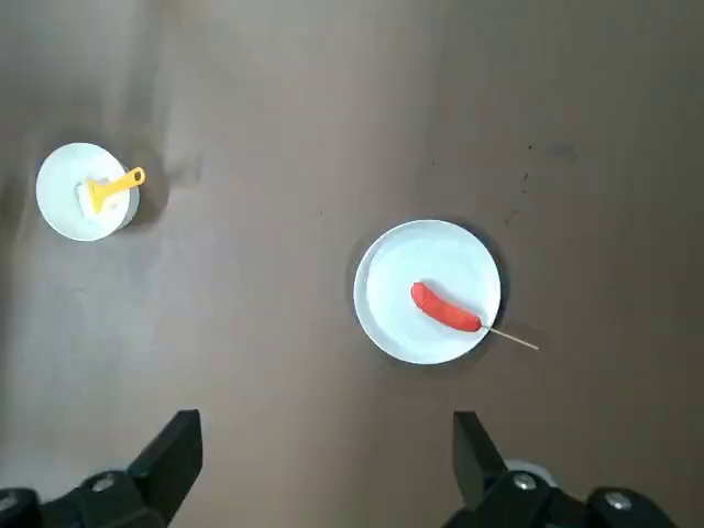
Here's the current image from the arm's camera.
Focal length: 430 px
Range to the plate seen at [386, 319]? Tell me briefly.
Roughly 21.8 in.
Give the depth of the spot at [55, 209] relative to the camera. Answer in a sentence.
The depth is 20.9 in.
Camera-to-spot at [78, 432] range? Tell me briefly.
23.3 in or so.
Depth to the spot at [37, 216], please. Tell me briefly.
Around 22.2 in.
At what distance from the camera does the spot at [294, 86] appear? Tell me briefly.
About 21.0 in.
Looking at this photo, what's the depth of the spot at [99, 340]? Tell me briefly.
Looks like 22.8 in.
